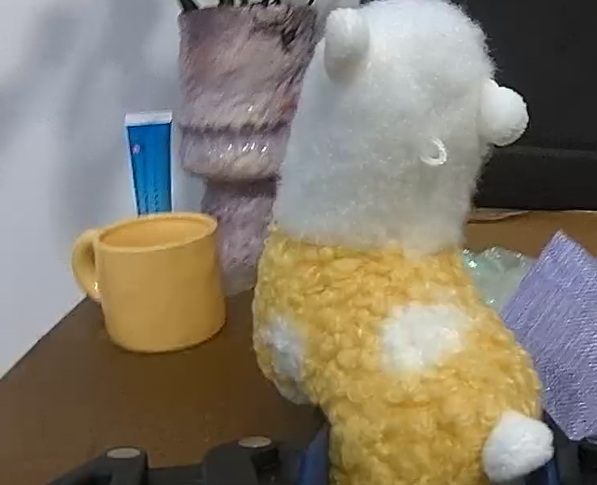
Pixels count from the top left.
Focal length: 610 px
The table seen at x=58, y=409 is how far from the plush alpaca seen at x=398, y=304? Measure in inches. Roughly is fine.
12 inches.
depth of the plush alpaca seen at x=398, y=304
Measure in inches. Roughly is fine.
5 inches.
How far from the camera would you say the table seen at x=58, y=409 is? Measure in inches. Roughly is fine.
14 inches.
How far is it from point x=344, y=299 over to point x=139, y=409? Measure in inches. Roughly is fine.
10 inches.
Okay, point x=344, y=299 versus point x=139, y=409: which one's closer to the camera?
Point x=344, y=299.
Can you tell how far point x=560, y=10 is from the camera? Measure in inches. Roughly is fine.
17 inches.
Depth ordering question: point x=18, y=222 in front of point x=586, y=23 relative to the camera? Yes or no?
No.
How far into the scene is point x=435, y=30, counting from the camera? Measure in inches. Roughly is fine.
5 inches.
